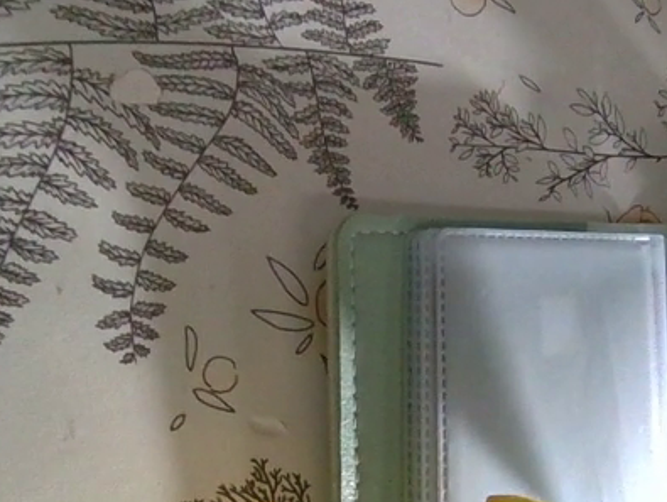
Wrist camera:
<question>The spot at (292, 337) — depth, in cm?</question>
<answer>11.2 cm.</answer>
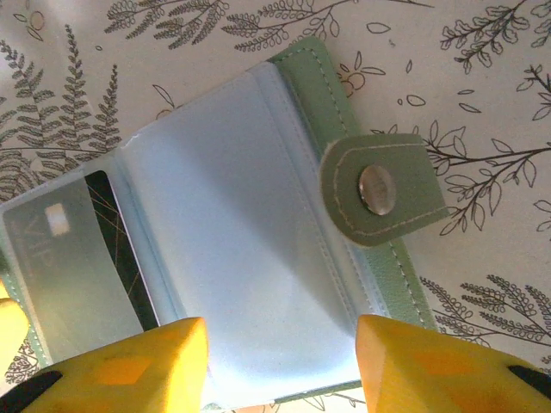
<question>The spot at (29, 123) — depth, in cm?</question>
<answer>14.1 cm.</answer>
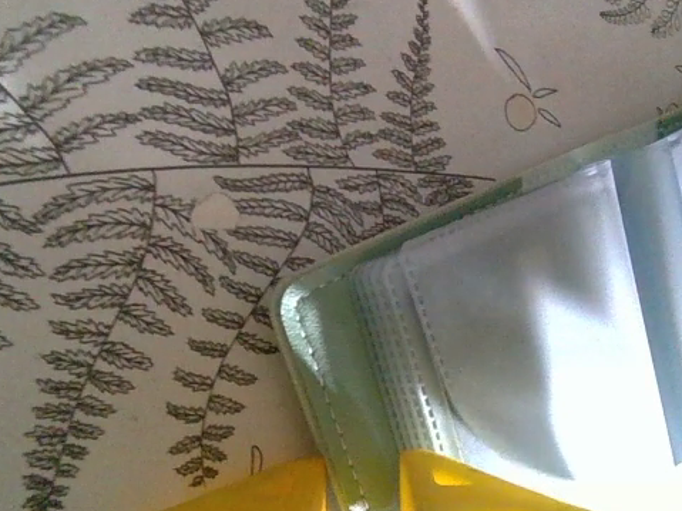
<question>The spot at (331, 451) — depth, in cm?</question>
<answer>9.3 cm.</answer>
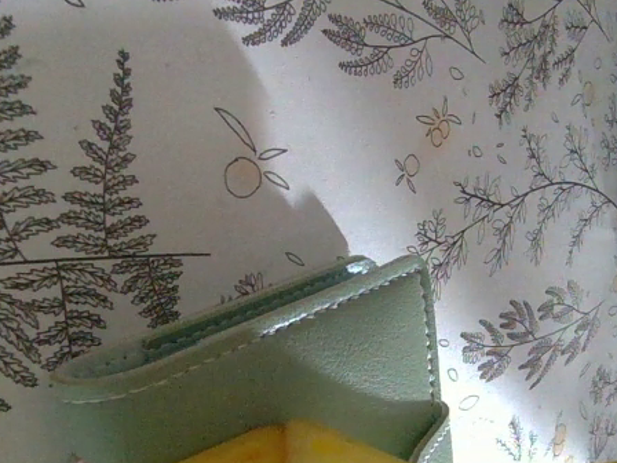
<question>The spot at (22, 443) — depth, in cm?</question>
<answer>7.8 cm.</answer>
